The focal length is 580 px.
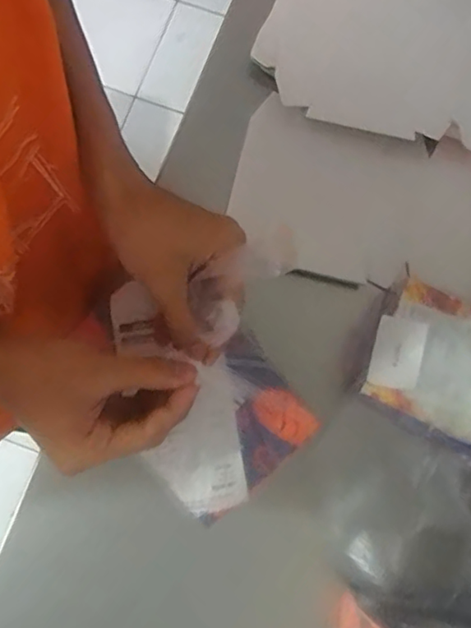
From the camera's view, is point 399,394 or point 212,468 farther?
point 399,394

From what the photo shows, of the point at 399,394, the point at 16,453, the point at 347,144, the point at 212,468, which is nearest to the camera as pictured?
the point at 212,468

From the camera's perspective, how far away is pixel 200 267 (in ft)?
1.228

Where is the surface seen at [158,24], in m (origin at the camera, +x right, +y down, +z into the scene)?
(-0.225, -0.844, 1.668)

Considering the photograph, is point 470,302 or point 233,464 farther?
point 470,302

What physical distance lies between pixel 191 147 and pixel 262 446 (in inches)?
16.38

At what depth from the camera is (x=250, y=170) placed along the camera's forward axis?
0.598 m

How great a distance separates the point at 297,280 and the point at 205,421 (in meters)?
0.222

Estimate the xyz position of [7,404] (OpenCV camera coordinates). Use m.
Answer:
(-0.136, 0.054, 0.350)

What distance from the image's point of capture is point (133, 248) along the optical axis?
365 mm

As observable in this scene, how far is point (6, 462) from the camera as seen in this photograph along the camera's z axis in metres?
1.359

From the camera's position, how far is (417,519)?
53.5 cm

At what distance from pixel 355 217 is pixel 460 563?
13.17 inches

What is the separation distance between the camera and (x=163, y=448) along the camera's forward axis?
42.8 cm

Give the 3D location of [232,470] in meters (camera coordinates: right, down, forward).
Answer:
(-0.002, 0.112, 0.423)

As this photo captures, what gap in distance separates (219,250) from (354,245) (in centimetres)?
27.2

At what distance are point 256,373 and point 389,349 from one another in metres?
0.135

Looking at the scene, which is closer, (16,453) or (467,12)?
(467,12)

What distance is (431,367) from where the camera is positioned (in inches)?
19.70

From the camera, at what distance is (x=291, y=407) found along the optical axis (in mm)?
430

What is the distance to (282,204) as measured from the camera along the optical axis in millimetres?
601

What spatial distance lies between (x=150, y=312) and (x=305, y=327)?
0.689 feet

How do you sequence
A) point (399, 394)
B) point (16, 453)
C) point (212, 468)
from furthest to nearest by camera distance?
point (16, 453)
point (399, 394)
point (212, 468)
